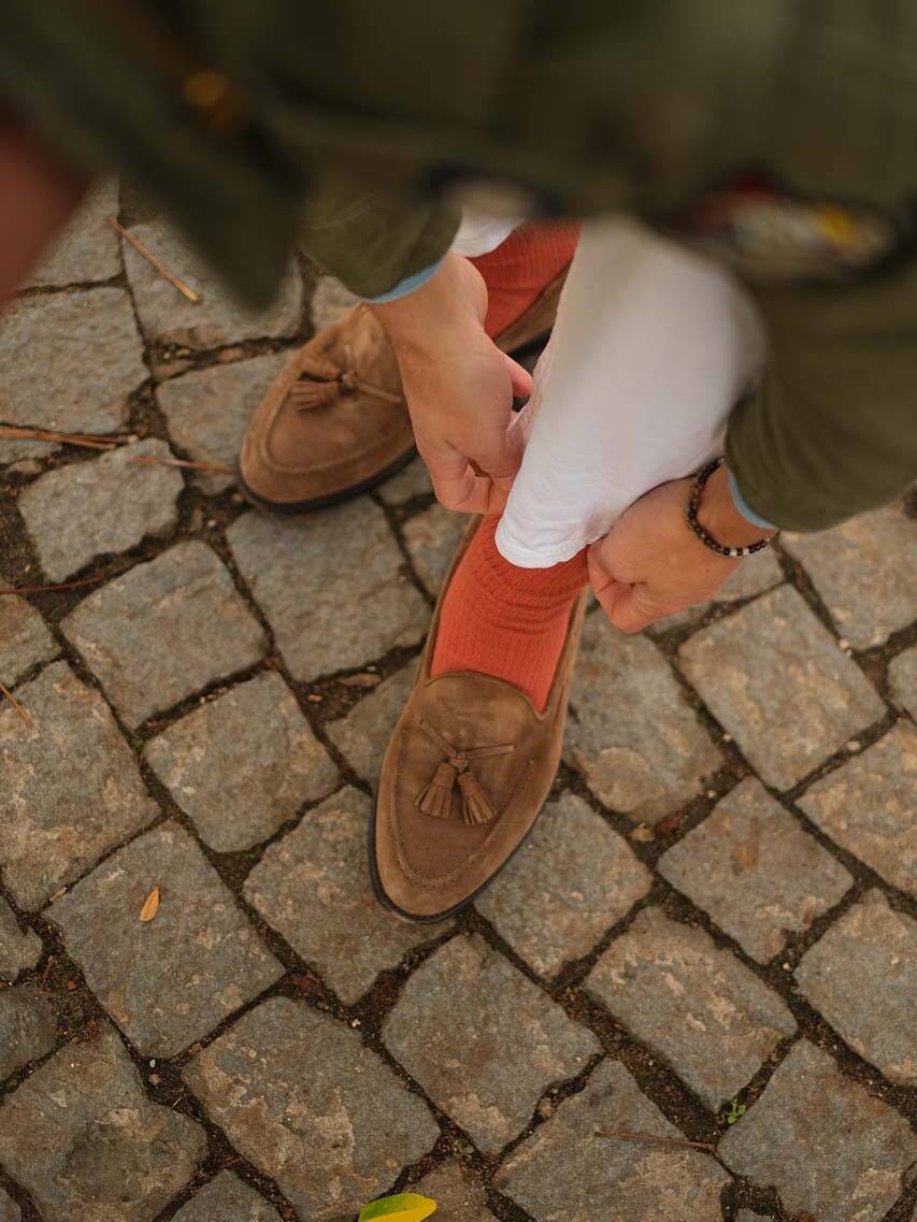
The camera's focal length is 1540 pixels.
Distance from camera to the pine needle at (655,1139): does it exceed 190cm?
No.
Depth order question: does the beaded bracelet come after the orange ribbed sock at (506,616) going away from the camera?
No.
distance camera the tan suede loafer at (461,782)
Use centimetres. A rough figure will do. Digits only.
93
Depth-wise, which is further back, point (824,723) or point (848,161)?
point (824,723)
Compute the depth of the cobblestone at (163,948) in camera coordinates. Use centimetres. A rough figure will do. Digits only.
92
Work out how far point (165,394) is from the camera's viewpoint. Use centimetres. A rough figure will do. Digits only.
105
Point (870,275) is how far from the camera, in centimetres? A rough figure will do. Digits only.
58
